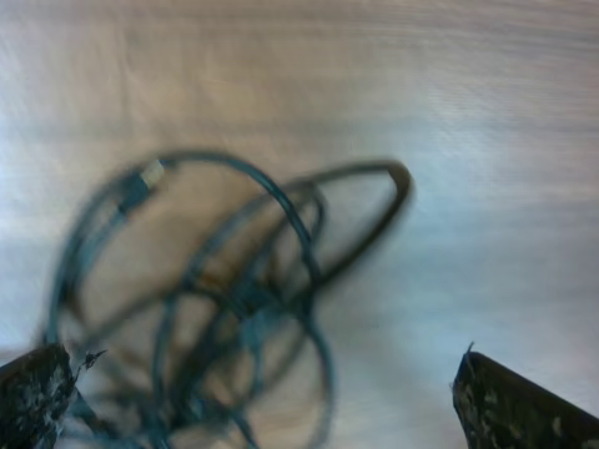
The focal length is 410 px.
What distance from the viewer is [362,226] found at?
0.26m

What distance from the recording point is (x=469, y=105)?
268mm

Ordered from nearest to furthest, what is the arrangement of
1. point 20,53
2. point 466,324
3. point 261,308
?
point 20,53 < point 261,308 < point 466,324

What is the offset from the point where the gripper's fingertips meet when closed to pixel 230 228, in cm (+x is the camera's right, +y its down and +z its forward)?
(-3.1, -3.1, 13.1)

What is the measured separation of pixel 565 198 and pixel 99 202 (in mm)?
324

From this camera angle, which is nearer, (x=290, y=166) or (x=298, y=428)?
(x=290, y=166)

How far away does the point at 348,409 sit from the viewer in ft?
0.93

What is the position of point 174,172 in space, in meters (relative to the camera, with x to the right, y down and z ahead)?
(-0.066, -0.027, 0.208)

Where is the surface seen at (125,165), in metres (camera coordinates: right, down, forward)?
(-0.088, -0.030, 0.198)

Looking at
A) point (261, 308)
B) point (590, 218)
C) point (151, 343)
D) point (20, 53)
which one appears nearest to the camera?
point (20, 53)

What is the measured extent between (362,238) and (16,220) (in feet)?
0.63

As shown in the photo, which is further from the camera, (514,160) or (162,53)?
(514,160)

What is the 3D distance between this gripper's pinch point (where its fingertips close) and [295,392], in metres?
0.19

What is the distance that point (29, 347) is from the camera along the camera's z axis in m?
0.20

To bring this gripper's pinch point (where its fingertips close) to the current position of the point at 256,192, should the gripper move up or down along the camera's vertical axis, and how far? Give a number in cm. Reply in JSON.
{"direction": "up", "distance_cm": 5.2}

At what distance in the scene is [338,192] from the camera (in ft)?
0.81

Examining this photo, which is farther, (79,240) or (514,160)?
(514,160)

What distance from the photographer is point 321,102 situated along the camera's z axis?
0.23 meters

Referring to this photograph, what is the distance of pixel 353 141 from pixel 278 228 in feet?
0.22

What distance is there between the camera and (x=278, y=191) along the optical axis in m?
0.23

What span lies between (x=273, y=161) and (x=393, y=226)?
0.09m

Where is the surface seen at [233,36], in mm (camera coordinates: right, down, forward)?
(-34, -96, 205)

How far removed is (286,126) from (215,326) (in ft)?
0.40

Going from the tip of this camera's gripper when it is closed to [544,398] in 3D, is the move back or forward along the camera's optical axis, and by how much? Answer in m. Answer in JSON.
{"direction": "back", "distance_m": 0.022}

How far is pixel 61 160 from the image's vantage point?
0.19 meters

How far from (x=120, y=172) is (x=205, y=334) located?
103mm

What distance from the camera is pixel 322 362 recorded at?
10.51 inches
